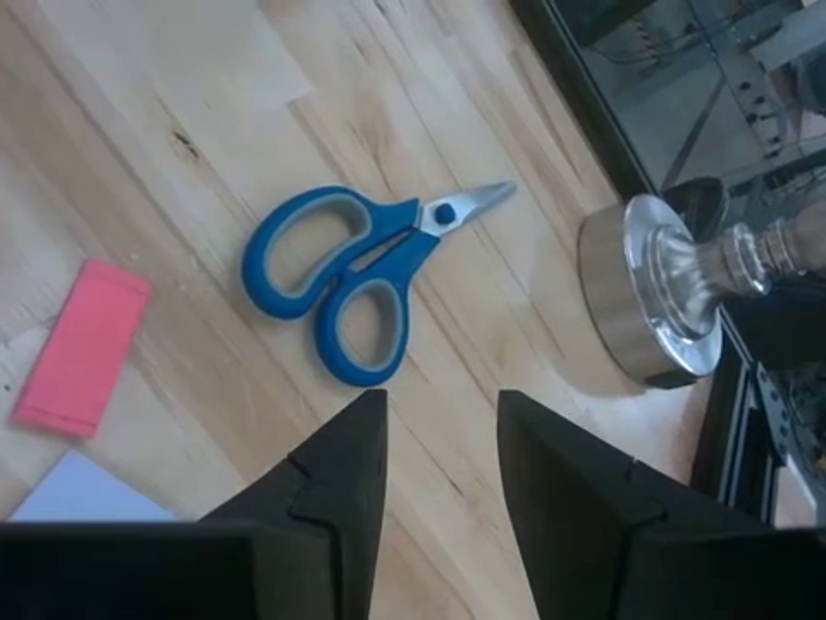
approx. length of the small pink eraser located at (73,378)	4.8 cm
the small pink eraser located at (73,378) / the scissors located at (406,223) distance	14.5 cm
viewer distance to the small pink eraser located at (73,378)	14.7 cm
